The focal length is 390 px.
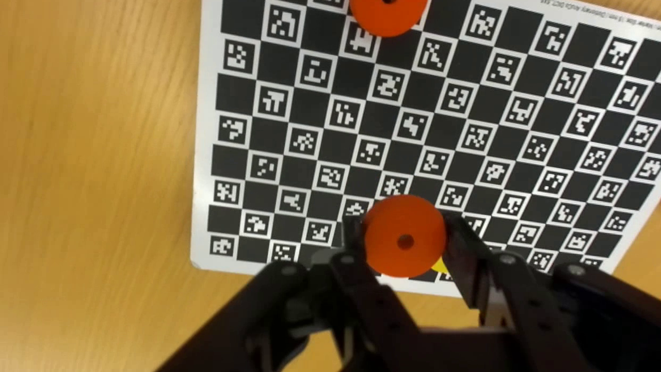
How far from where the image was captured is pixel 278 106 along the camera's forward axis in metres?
0.21

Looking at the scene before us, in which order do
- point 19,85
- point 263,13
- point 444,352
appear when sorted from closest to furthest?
point 444,352
point 263,13
point 19,85

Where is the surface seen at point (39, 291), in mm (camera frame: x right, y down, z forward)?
(-214, 78, 289)

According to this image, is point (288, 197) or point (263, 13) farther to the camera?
point (288, 197)

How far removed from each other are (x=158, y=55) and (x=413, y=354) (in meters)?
0.20

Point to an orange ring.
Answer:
(405, 223)

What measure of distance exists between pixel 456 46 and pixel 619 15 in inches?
3.38

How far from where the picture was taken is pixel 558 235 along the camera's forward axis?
26.6 centimetres

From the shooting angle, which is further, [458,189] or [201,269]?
[201,269]

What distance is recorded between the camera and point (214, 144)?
22.1 centimetres

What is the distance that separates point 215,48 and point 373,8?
0.08 metres

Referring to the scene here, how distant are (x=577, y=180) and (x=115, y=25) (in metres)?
0.28

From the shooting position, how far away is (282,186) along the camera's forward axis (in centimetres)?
23.5

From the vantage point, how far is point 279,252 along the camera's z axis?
25.7cm

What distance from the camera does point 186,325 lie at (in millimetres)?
316

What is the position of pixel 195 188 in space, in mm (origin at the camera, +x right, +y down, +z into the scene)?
(-80, 2, 232)

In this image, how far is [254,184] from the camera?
0.23 m

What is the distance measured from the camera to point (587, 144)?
0.23 meters
